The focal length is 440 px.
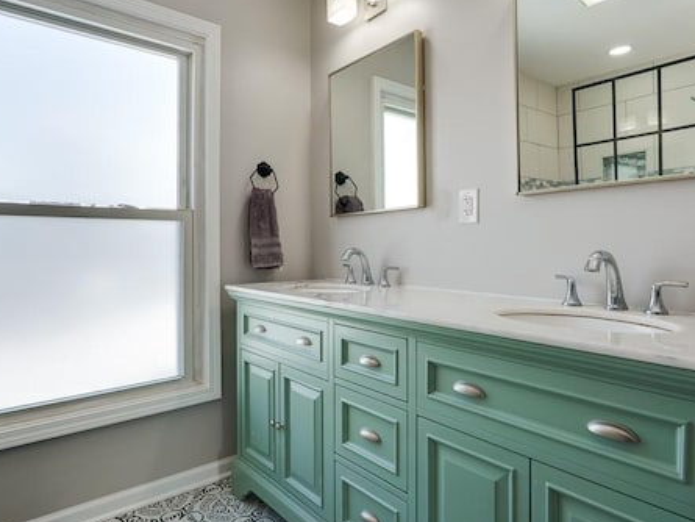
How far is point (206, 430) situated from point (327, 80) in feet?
5.89

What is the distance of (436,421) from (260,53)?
6.18 feet

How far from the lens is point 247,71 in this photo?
2111 mm

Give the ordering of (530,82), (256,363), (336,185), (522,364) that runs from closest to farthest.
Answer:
1. (522,364)
2. (530,82)
3. (256,363)
4. (336,185)

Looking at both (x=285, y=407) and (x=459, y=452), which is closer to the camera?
(x=459, y=452)

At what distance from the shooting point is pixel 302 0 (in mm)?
2310

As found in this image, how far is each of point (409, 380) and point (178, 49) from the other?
5.63ft

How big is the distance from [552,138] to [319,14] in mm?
1489

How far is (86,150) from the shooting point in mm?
1707

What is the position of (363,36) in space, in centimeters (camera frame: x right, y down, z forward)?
(7, -104, 204)

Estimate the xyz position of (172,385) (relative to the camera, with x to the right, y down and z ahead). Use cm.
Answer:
(-78, 55, 194)

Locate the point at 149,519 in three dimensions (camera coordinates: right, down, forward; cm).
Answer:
(-78, 102, 173)

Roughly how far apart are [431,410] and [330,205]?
1323 mm

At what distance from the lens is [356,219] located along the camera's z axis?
2106 millimetres

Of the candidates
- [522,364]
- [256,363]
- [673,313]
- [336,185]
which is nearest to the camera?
[522,364]

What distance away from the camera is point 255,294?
1728mm

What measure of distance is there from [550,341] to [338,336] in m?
0.68

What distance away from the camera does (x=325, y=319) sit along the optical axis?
4.70 feet

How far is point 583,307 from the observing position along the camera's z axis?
132 centimetres

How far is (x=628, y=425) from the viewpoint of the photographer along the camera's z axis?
81 cm

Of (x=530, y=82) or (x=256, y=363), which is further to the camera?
(x=256, y=363)

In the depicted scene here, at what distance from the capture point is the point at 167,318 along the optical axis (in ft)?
6.39

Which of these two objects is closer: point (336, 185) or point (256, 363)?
point (256, 363)
